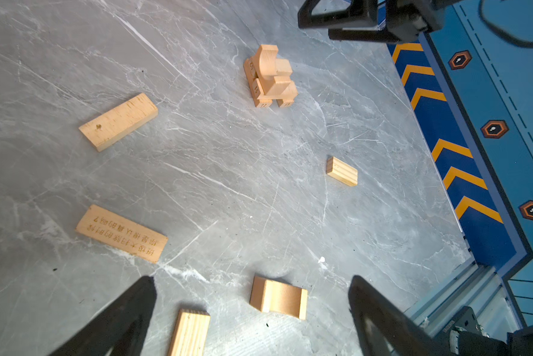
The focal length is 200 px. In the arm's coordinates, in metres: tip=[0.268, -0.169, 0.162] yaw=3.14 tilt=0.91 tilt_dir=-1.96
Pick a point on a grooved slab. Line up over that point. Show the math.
Grooved slab: at (192, 325)
Where the gripper would land: (190, 268)
Gap right in the image ~ 0.004 m
Gap up in the image ~ -0.046 m
Image right, in the arm's axes = (cos(yaw), sin(yaw)) = (cos(3.14), sin(3.14)) = (-1.000, 0.002)
Image up, in the arm's axes = (-sin(yaw), cos(yaw)) = (-0.002, -1.000)
Move = gap right * image right + gap up * image up = 0.004 * (-1.000, 0.002) + (-0.046) * (-0.002, -1.000) = (-0.004, 0.046) m
Target = tip + move = (0.268, -0.169) + (-0.004, 0.046) = (0.264, -0.123) m
Distance to move = sqrt((-0.004)**2 + 0.046**2) = 0.046 m
Already lined up (within 0.02 m)? 0.046 >= 0.02, so no
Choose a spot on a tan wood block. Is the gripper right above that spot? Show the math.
Tan wood block: at (102, 225)
Where the gripper would land: (190, 268)
Gap right in the image ~ -0.085 m
Gap up in the image ~ 0.038 m
Image right, in the arm's axes = (cos(yaw), sin(yaw)) = (cos(3.14), sin(3.14)) = (-1.000, 0.002)
Image up, in the arm's axes = (-sin(yaw), cos(yaw)) = (-0.002, -1.000)
Move = gap right * image right + gap up * image up = -0.085 * (-1.000, 0.002) + 0.038 * (-0.002, -1.000) = (0.085, -0.038) m
Target = tip + move = (0.268, -0.169) + (0.085, -0.038) = (0.353, -0.207) m
Distance to move = sqrt(0.085**2 + (-0.038)**2) = 0.093 m
Lined up (within 0.02 m)? 0.093 >= 0.02, so no
